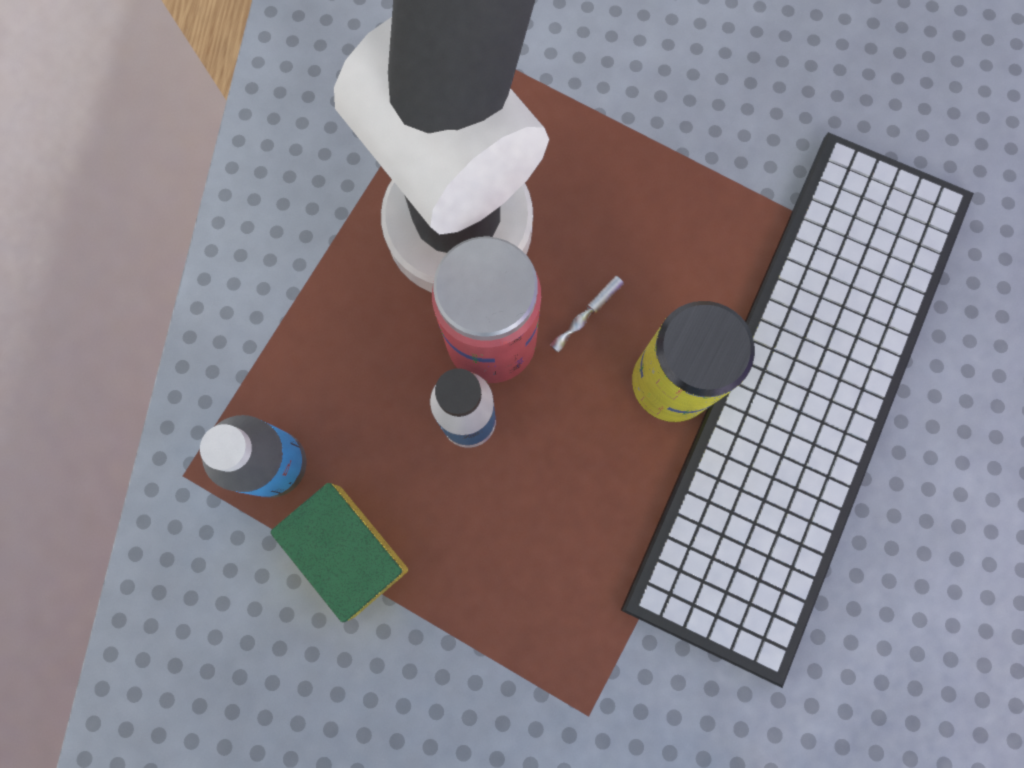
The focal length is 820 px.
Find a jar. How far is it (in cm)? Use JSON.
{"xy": [488, 307], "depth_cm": 52.2}
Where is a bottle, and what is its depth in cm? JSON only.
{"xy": [252, 457], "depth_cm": 55.3}
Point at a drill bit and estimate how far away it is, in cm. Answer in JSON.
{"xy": [585, 315], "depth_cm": 66.5}
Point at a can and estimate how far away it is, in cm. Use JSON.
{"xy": [693, 361], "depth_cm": 54.1}
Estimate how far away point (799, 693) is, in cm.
61.6
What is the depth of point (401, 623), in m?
0.627
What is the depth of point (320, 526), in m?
0.602
